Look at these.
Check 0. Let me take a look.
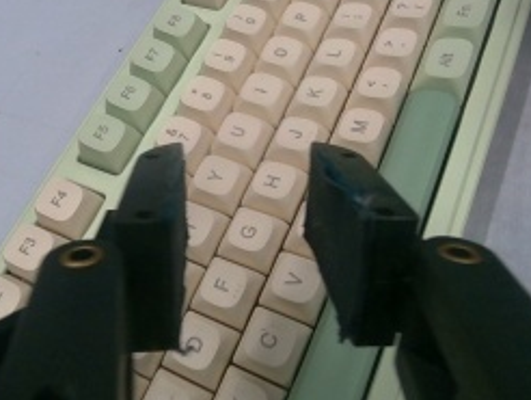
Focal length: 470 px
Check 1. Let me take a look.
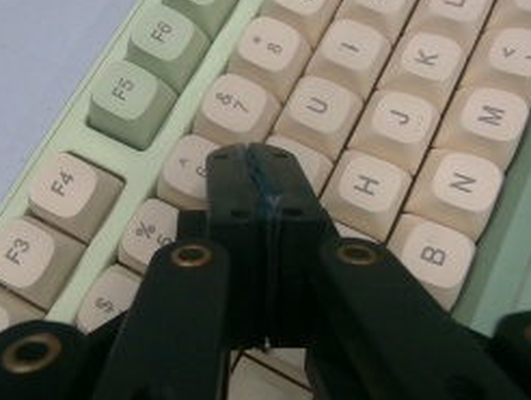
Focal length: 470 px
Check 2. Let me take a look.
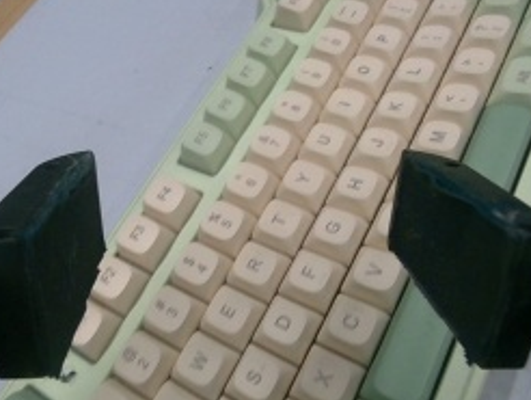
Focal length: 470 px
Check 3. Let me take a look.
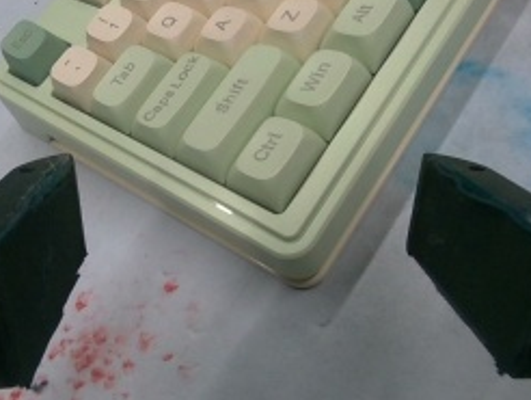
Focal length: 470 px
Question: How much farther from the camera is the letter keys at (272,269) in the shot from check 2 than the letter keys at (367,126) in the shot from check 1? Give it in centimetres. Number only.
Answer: 4.8

